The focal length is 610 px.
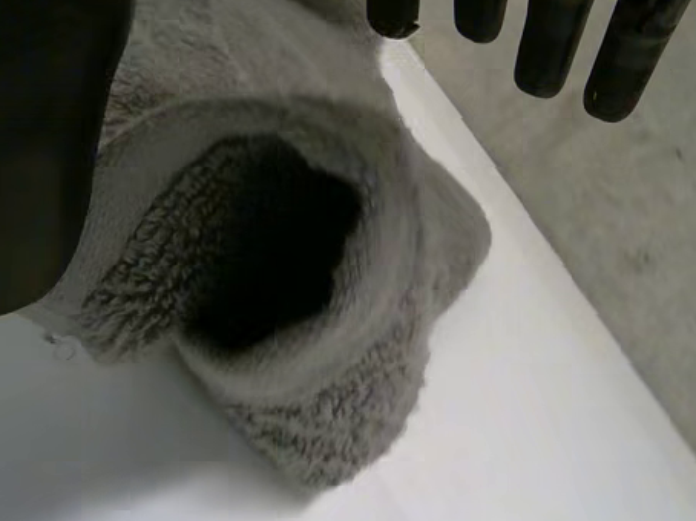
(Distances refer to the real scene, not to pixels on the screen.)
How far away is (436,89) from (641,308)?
346mm

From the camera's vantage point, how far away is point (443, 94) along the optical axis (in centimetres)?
74.8

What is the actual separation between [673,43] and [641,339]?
0.322 m

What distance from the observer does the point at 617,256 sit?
663mm

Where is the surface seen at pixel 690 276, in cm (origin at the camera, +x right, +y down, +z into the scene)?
(36.5, 1.7, 62.8)

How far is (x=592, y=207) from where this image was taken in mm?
672

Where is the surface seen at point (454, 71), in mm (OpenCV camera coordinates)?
(133, -237, 742)

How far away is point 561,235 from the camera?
2.266 ft

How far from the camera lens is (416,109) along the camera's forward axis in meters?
0.610

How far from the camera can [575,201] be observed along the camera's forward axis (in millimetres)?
681

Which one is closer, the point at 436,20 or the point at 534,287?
the point at 534,287

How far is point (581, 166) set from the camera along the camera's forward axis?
675 mm

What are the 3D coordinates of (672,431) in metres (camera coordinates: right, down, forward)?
(0.338, 0.178, 0.621)

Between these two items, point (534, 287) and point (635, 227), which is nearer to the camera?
point (534, 287)

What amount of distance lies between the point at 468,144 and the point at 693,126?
9.35 inches

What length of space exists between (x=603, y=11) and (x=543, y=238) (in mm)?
262

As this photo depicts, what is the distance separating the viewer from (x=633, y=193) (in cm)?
65.0

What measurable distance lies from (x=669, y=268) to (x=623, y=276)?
4.7cm

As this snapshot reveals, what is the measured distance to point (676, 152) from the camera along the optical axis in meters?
0.627

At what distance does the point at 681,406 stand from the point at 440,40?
1.674ft
